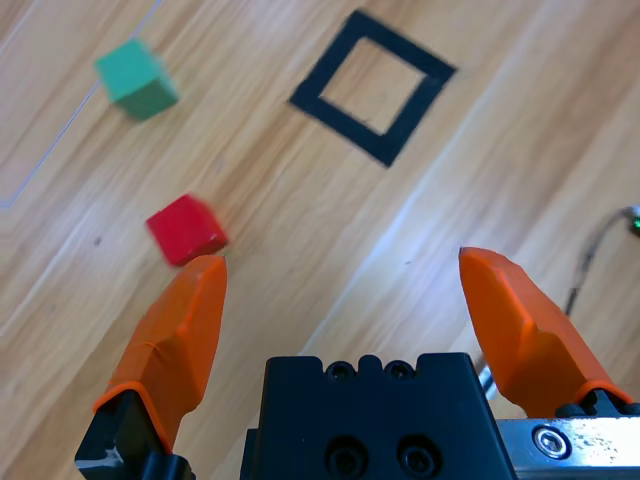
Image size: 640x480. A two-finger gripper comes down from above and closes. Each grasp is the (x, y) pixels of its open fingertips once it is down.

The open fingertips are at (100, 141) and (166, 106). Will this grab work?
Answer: No

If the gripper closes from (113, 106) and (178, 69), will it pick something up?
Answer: Yes

